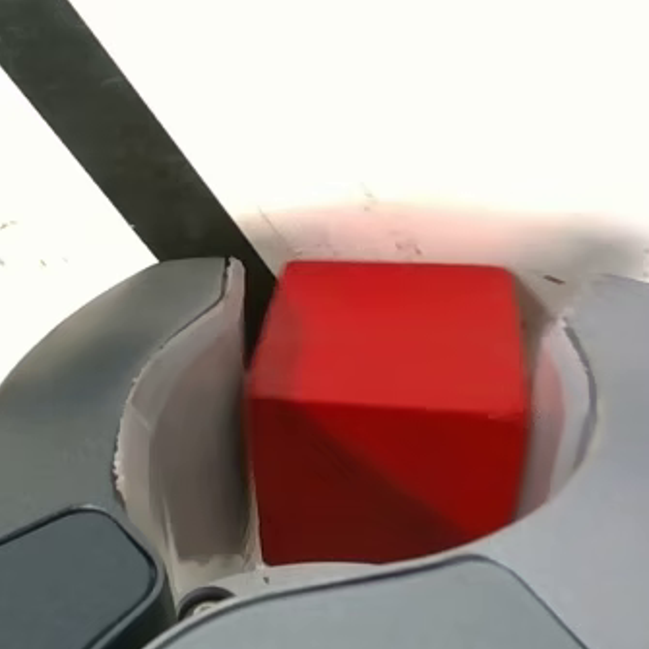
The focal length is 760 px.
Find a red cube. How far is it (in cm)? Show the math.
Position in the image: (386, 407)
Edges: (248, 411), (529, 411)
Size in pixels = 529 - 248 = 281 px
Actual size ≈ 3.8 cm
Distance from the camera = focal length * actual size / size in pixels = 760 * 3.8 / 281 = 10.3 cm
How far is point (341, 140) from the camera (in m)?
0.125
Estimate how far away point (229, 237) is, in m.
0.140
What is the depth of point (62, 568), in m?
0.070
